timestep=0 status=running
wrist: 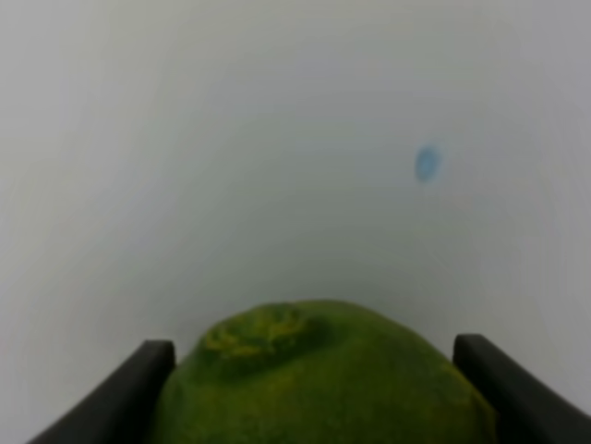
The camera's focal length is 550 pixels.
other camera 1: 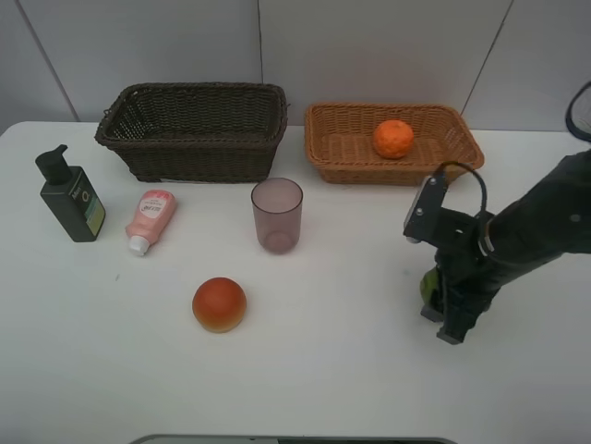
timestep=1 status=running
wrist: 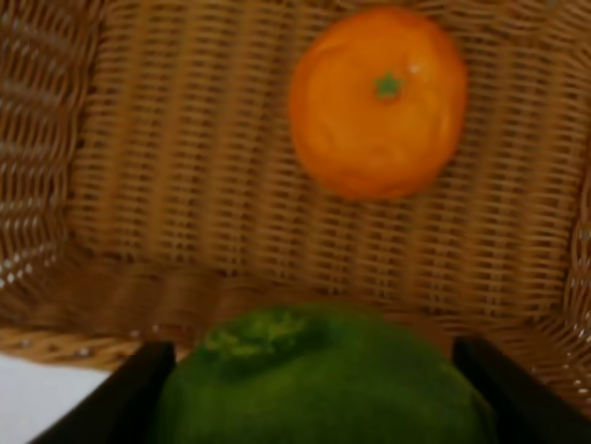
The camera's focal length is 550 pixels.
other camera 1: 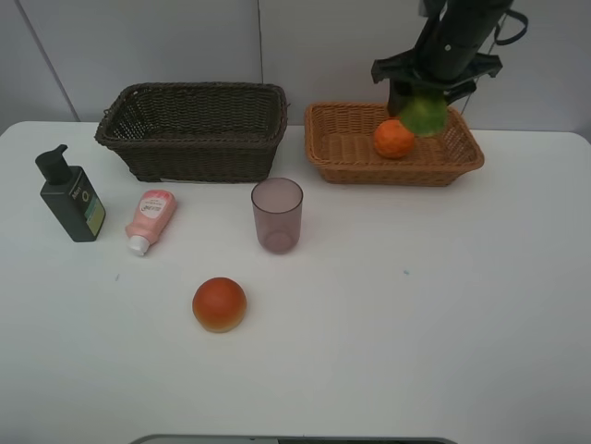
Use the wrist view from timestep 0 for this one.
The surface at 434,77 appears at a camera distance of 15.1 cm.
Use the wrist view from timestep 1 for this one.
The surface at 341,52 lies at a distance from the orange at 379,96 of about 2.5 cm.
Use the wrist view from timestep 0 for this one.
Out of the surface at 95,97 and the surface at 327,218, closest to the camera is the surface at 95,97.
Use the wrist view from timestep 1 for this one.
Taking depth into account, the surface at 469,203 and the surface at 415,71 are 7.0 cm apart.
